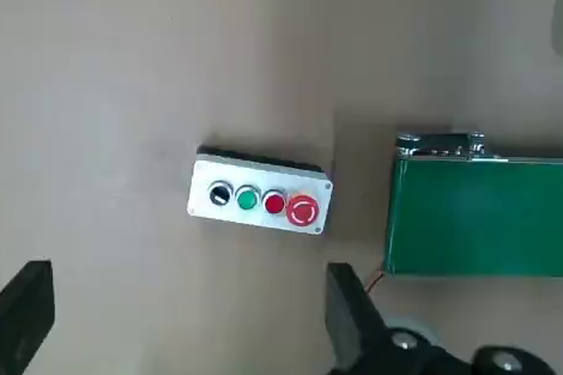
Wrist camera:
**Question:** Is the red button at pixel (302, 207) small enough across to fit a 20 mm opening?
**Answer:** no

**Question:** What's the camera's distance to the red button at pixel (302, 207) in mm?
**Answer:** around 550 mm

